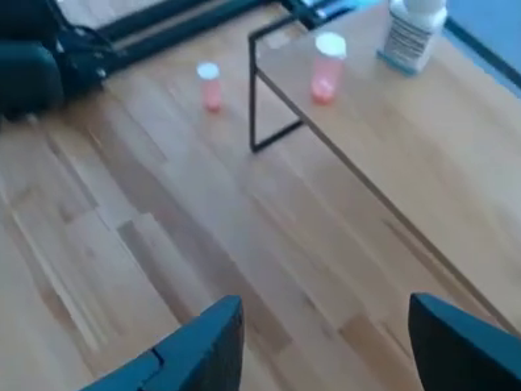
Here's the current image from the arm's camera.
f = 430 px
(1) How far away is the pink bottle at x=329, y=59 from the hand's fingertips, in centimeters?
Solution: 32.6 centimeters
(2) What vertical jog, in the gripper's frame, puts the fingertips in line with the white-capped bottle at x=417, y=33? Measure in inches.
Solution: up: 3.8 inches
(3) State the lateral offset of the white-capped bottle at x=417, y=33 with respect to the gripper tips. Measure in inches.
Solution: right: 4.1 inches
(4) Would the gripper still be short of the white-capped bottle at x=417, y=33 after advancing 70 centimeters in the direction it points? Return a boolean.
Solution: false
